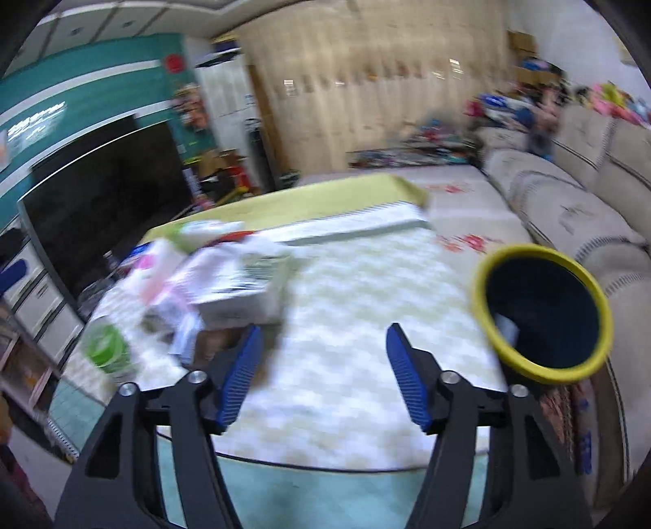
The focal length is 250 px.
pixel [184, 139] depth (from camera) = 1.976 metres
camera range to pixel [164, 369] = 0.214 metres
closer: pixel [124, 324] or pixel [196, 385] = pixel [196, 385]
